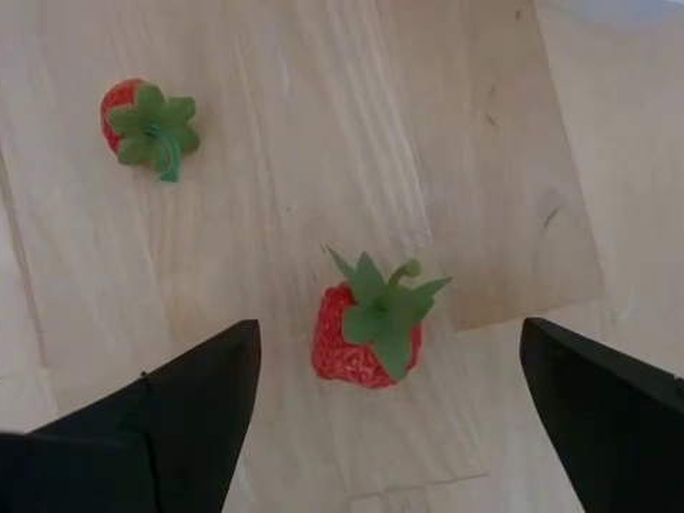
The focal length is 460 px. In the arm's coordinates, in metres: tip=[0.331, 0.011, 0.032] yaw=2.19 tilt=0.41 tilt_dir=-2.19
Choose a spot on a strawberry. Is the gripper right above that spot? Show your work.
Strawberry: pixel (358, 361)
Going straight down, the gripper lands at: (395, 319)
Offset right in the picture: about -0.010 m
Offset up in the picture: about -0.009 m
Picture right, in the arm's axes = (cos(yaw), sin(yaw)) = (cos(2.19), sin(2.19)) = (-0.580, 0.814)
Picture up, in the arm's axes = (-sin(yaw), cos(yaw)) = (-0.814, -0.580)
Move = offset right * picture right + offset up * picture up = -0.010 * (-0.580, 0.814) + (-0.009) * (-0.814, -0.580) = (0.013, -0.003) m
New position = tip + move = (0.331, 0.011) + (0.013, -0.003) = (0.344, 0.008) m
Distance to move = sqrt(0.013^2 + (-0.003)^2) = 0.013 m
Lined up (within 0.02 m)? 0.013 < 0.02, so yes
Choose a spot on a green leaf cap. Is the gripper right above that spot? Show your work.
Green leaf cap: pixel (148, 123)
Going straight down, the gripper lands at: (395, 319)
Offset right in the picture: about -0.076 m
Offset up in the picture: about 0.060 m
Picture right, in the arm's axes = (cos(yaw), sin(yaw)) = (cos(2.19), sin(2.19)) = (-0.580, 0.814)
Picture up, in the arm's axes = (-sin(yaw), cos(yaw)) = (-0.814, -0.580)
Move = offset right * picture right + offset up * picture up = -0.076 * (-0.580, 0.814) + 0.060 * (-0.814, -0.580) = (-0.005, -0.097) m
New position = tip + move = (0.331, 0.011) + (-0.005, -0.097) = (0.326, -0.086) m
Distance to move = sqrt((-0.005)^2 + (-0.097)^2) = 0.097 m
Lined up (within 0.02 m)? 0.097 >= 0.02, so no
